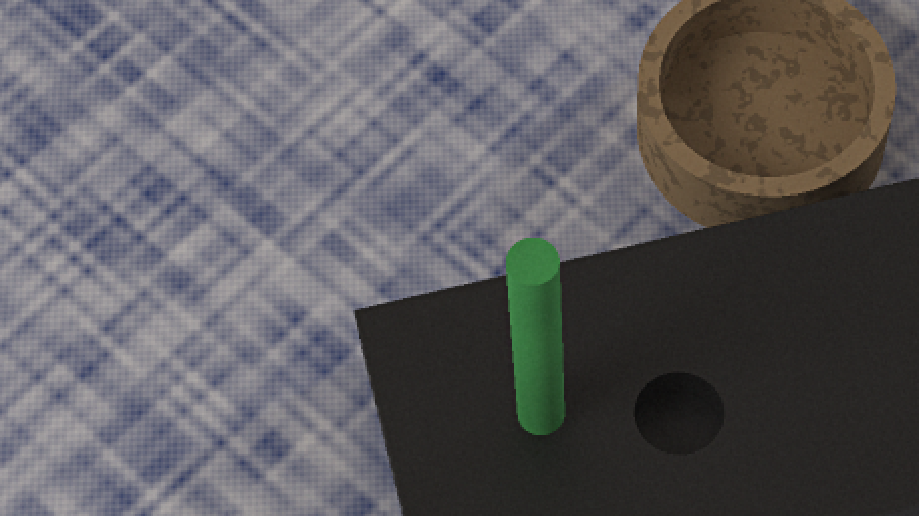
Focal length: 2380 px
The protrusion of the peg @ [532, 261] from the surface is 0.064 m.
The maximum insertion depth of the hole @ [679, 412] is 0.010 m.
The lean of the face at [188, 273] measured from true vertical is 90 degrees.
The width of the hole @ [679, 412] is 0.018 m.
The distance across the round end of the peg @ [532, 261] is 0.009 m.
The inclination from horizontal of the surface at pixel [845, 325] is 0 degrees.
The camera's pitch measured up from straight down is 28 degrees.
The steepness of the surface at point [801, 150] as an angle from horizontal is 0 degrees.
